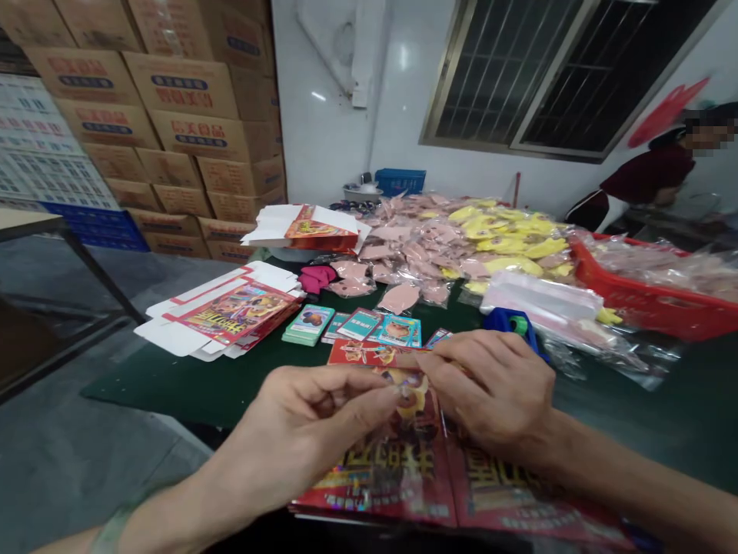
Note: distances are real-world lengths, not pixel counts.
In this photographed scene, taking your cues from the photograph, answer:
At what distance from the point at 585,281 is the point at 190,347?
86.1 cm

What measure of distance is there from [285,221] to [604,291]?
820 mm

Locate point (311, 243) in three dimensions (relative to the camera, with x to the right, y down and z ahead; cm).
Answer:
(-13.8, -10.6, 57.9)

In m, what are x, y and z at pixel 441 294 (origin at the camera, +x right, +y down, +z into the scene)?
(0.174, 0.058, 0.591)

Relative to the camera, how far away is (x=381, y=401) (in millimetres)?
134

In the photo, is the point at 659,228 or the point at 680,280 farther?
the point at 659,228

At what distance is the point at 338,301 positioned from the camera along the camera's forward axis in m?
0.534

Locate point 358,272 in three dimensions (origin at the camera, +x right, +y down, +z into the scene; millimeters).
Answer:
(-27, -14, 622)

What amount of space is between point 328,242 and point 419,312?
30.5 cm

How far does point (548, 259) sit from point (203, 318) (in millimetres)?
858

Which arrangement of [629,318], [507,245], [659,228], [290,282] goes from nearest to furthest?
[290,282] → [629,318] → [507,245] → [659,228]

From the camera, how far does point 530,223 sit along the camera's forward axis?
81.1cm

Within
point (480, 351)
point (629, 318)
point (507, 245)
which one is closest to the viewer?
point (480, 351)

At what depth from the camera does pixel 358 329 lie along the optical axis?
1.403ft

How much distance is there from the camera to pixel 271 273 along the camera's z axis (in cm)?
50.0

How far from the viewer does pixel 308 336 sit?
40.2 cm

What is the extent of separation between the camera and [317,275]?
1.914ft

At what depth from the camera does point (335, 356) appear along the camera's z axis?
9.56 inches

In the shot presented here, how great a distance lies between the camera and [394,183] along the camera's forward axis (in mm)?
1470

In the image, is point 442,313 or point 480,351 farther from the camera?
point 442,313

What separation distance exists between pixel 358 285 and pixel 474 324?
29.9 cm

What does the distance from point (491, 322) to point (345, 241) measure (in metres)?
0.397
